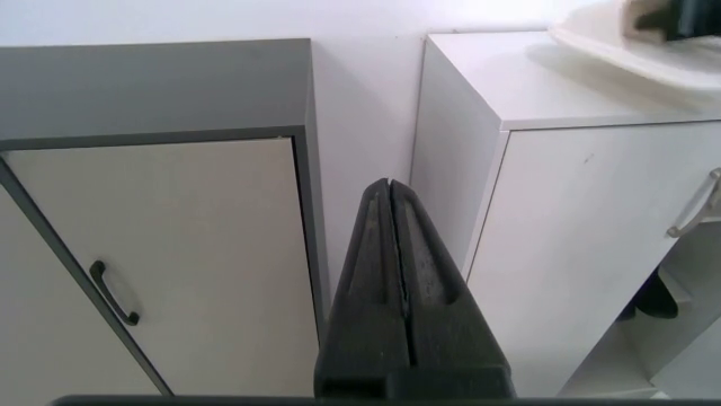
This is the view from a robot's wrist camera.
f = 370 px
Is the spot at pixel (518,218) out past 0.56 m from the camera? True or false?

False

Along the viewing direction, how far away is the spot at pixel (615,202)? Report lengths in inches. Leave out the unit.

14.2

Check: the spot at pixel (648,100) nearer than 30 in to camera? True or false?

True

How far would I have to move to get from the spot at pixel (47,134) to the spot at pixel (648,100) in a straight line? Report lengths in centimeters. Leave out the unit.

49.5

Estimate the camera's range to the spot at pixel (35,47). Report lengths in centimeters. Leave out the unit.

47.1

